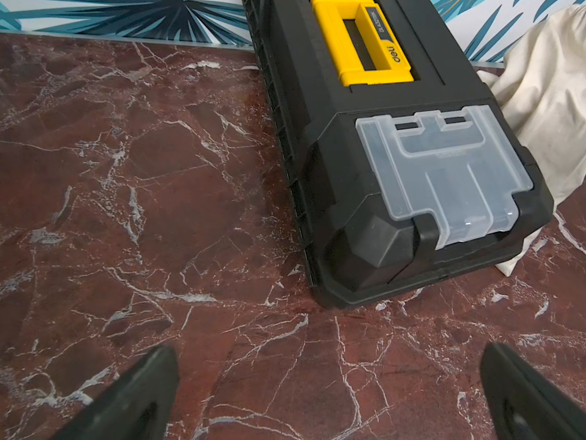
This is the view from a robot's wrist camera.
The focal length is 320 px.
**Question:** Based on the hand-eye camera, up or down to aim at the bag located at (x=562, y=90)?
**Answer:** Go up to aim at the bag located at (x=562, y=90).

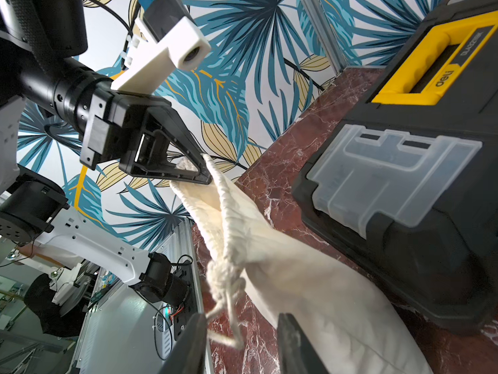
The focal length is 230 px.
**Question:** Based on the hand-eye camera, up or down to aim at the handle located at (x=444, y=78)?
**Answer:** Go up to aim at the handle located at (x=444, y=78).

